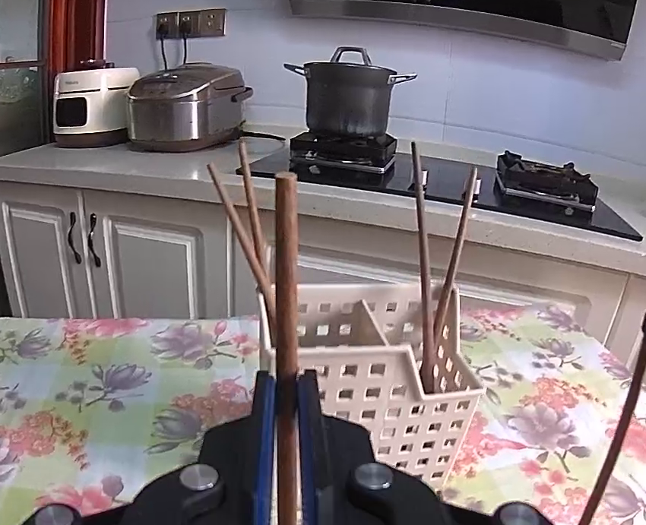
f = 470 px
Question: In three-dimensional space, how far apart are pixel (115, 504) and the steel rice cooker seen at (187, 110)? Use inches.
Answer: 37.4

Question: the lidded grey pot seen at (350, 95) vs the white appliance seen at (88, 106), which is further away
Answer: white appliance

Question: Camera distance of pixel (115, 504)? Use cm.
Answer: 29.2

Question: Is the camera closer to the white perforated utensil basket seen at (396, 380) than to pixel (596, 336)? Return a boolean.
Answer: true

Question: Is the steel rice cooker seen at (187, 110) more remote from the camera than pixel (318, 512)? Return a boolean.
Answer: true

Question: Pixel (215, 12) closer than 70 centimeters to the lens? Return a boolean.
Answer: false

